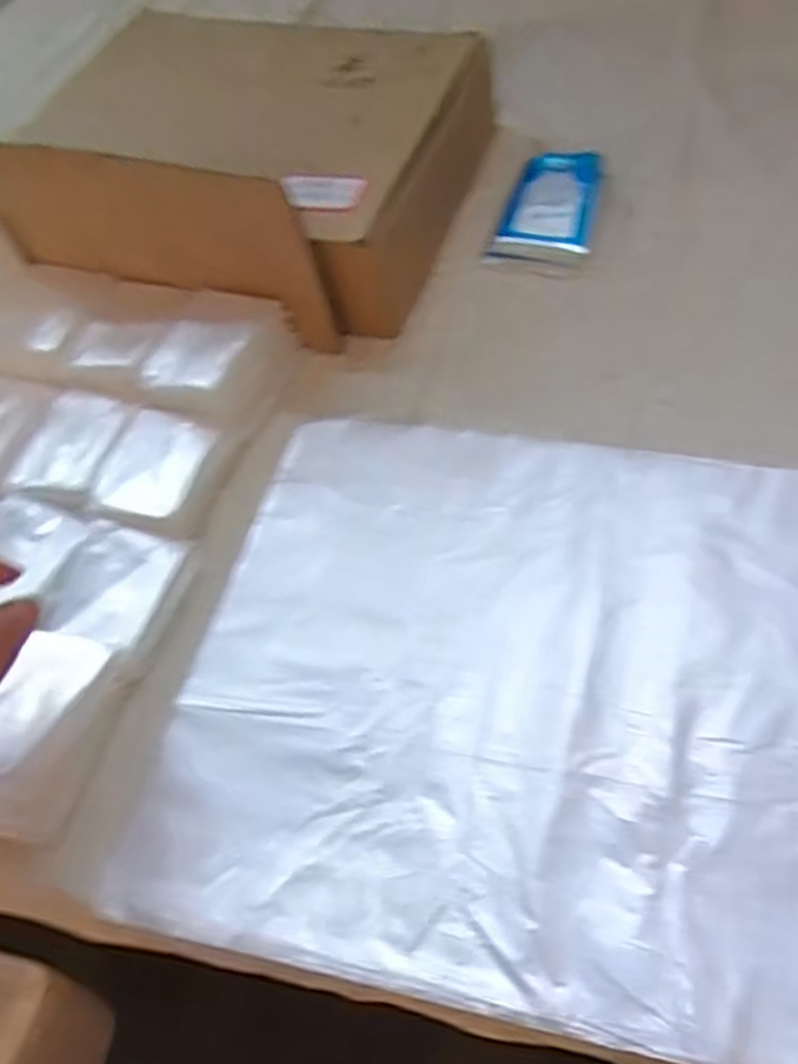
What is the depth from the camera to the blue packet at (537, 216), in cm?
63.0
